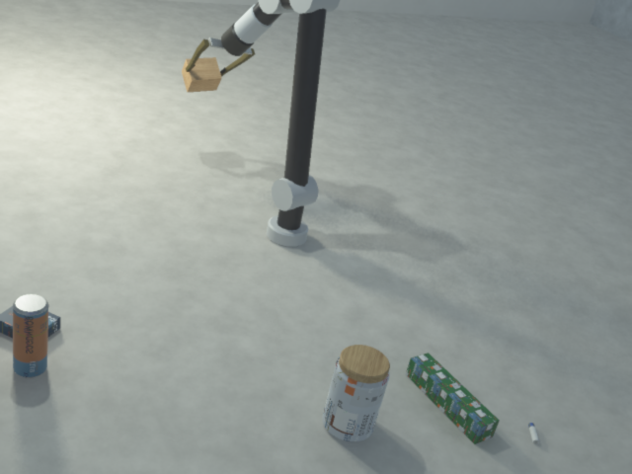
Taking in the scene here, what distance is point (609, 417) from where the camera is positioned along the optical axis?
147.0 cm

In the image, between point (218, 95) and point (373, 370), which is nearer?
point (373, 370)

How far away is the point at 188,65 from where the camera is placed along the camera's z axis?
187.0 cm

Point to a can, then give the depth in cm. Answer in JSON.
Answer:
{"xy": [30, 336], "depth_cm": 122.8}

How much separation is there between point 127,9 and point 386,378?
238.9 cm

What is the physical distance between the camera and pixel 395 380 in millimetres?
1444

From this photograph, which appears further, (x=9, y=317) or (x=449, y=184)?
(x=449, y=184)

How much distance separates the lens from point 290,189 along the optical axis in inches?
67.38

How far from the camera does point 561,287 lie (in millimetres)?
1859

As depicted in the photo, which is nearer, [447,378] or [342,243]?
[447,378]

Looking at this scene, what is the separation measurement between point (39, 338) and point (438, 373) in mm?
688

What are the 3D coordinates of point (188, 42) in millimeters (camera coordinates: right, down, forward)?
(-478, -725, 2929)

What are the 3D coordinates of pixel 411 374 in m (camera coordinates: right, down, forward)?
(0.176, 0.255, 1.449)

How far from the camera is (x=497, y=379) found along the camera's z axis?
150.4cm

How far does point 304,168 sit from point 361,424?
25.53 inches

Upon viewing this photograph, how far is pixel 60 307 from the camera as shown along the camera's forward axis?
1.445m

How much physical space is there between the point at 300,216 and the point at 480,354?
505 millimetres

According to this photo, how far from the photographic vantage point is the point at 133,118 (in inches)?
88.11

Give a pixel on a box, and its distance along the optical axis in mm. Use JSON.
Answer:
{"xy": [452, 398], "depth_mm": 1365}
